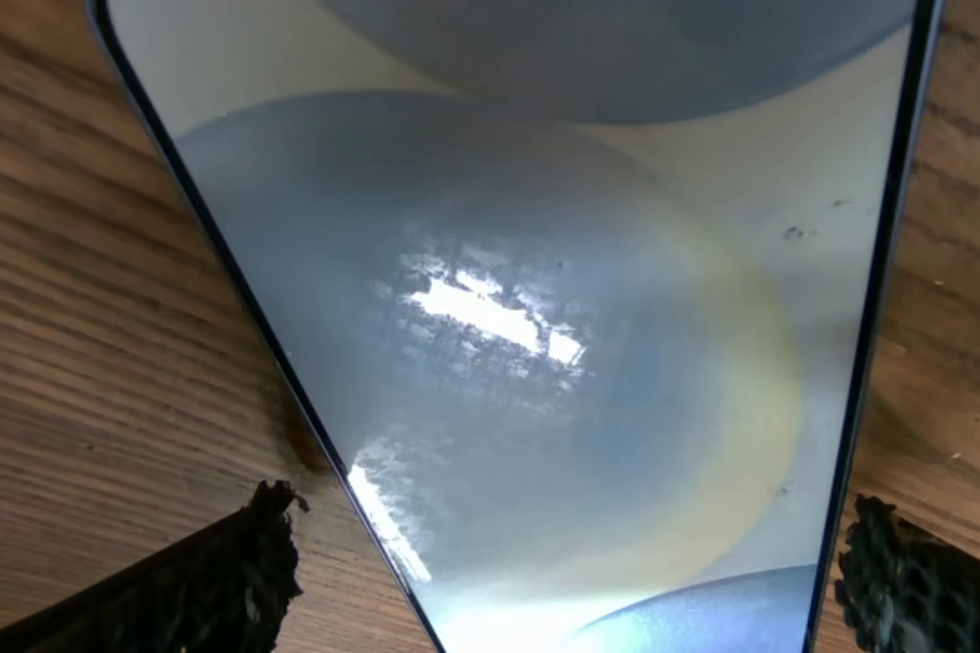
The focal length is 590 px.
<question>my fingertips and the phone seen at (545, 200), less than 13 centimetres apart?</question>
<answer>Yes</answer>
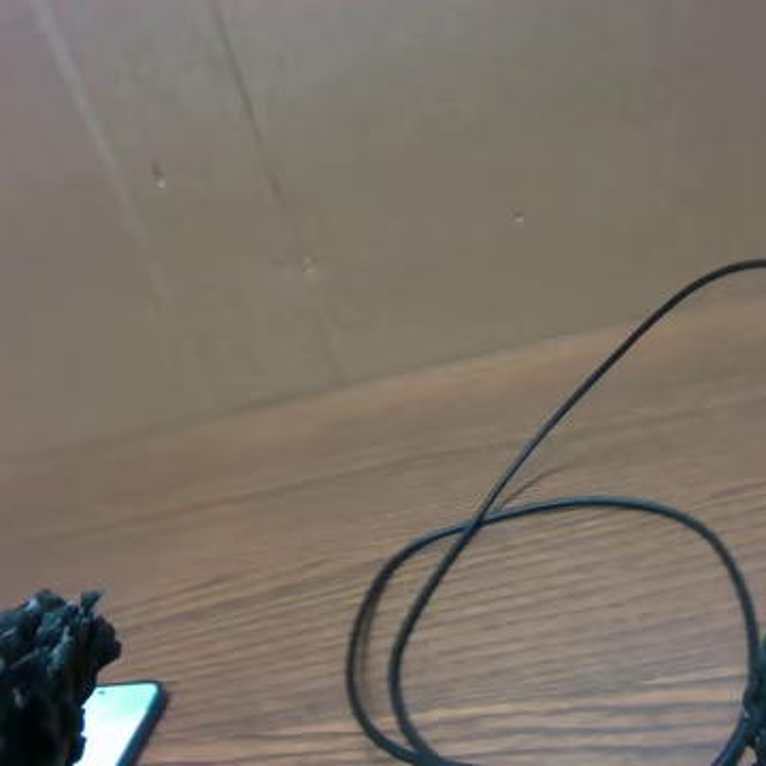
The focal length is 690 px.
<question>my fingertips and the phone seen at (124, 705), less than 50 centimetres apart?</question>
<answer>Yes</answer>
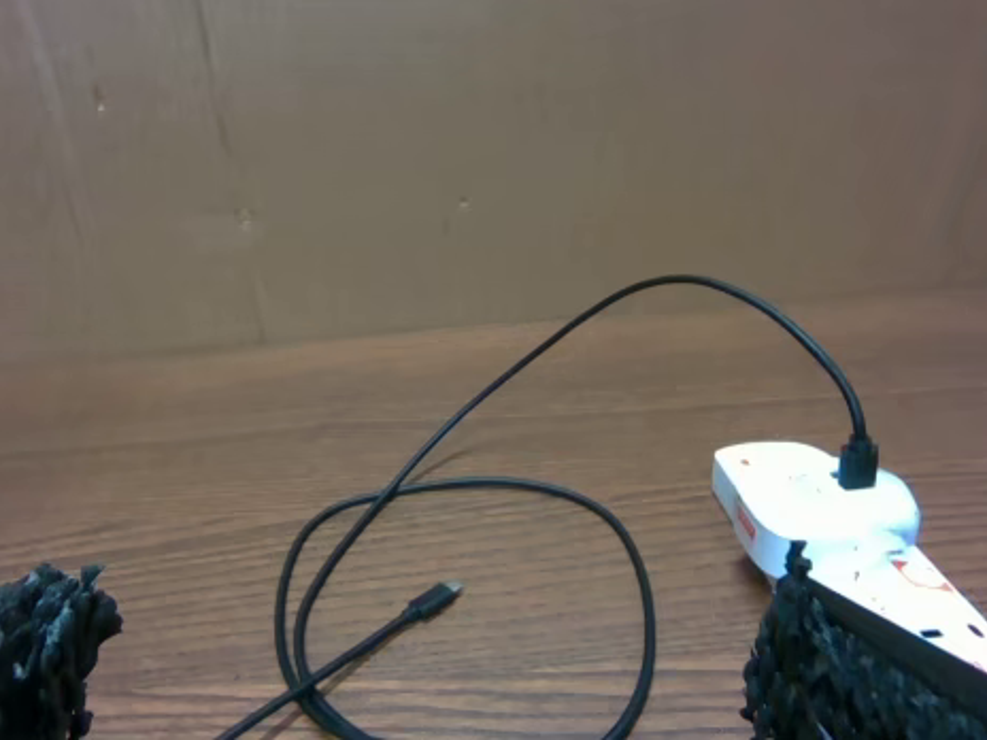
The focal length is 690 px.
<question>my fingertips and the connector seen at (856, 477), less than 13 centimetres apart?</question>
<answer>No</answer>
